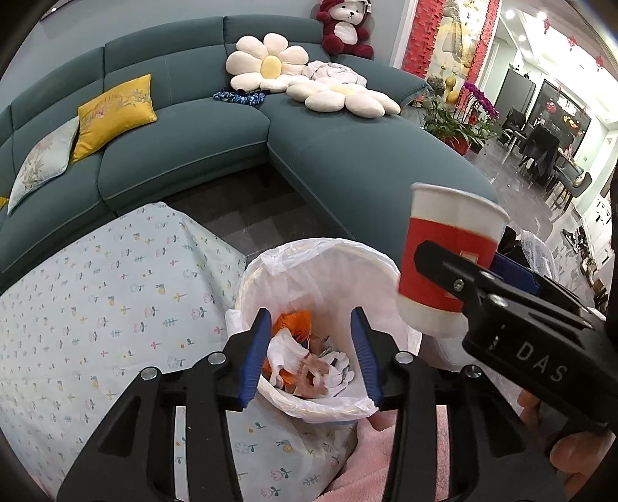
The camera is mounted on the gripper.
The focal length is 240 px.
How far back from the lens is pixel (275, 118), in centimeters? Number only.
=> 83.4
How far back from the lens is the white-lined trash bin at (255, 278), in centimeters? Number only.
=> 30.8
How far back from the lens is the teal corner sofa at (347, 155), in centimeters? Number only.
=> 65.4
How far back from the lens is pixel (438, 379), in centimeters? Number only.
=> 6.7
How far back from the lens is pixel (405, 368), in centimeters? Number only.
=> 7.0
How far back from the lens is pixel (412, 265), in centimeters? Number only.
=> 12.5
